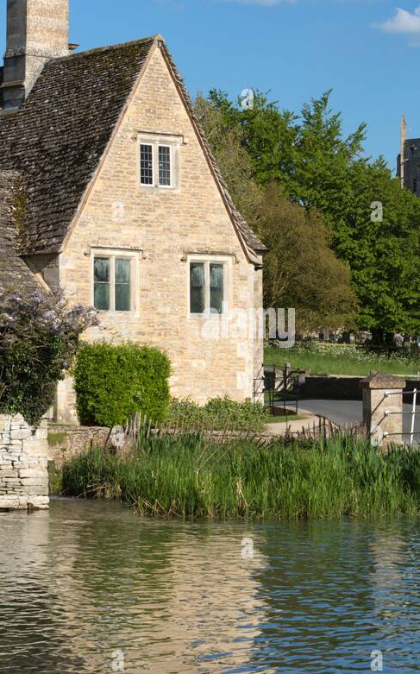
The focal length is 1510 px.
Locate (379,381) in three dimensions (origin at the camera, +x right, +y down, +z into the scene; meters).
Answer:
(3.71, 0.98, 33.15)

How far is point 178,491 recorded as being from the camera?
92.9 ft

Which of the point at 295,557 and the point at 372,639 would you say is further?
the point at 295,557

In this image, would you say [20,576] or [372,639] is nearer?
[372,639]

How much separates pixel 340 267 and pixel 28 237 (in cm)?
3561

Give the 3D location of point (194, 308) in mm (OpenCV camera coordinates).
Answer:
(-431, -792, 42203)

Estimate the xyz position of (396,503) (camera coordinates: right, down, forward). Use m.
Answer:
(3.55, 3.17, 28.69)

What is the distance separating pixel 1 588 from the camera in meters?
20.0

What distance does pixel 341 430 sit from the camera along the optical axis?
33.5 meters

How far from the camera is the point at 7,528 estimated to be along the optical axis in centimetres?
2682

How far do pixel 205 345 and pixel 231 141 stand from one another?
32.7 m

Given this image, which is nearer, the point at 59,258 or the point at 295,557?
the point at 295,557

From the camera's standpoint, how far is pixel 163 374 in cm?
3919

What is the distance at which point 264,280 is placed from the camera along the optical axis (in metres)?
74.0

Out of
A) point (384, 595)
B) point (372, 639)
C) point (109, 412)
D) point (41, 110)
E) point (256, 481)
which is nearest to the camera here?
point (372, 639)

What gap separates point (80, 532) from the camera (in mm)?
26023

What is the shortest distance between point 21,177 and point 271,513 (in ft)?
58.6

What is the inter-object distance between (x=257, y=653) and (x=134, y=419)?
21723mm

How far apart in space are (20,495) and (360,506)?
6824 mm

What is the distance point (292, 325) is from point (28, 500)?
4599cm

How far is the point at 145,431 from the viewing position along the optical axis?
115 ft

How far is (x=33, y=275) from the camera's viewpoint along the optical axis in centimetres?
3436

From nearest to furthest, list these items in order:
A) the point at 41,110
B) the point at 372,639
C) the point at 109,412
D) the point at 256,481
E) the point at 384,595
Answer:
the point at 372,639, the point at 384,595, the point at 256,481, the point at 109,412, the point at 41,110
